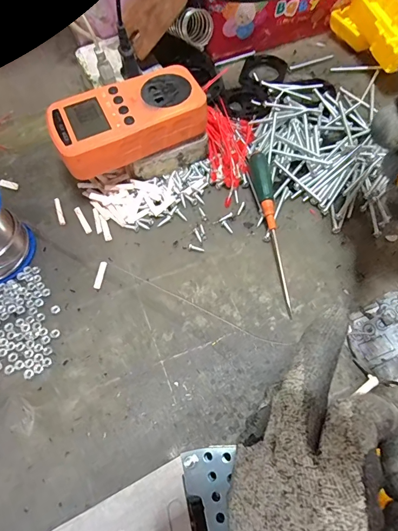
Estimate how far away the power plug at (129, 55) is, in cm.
35.1
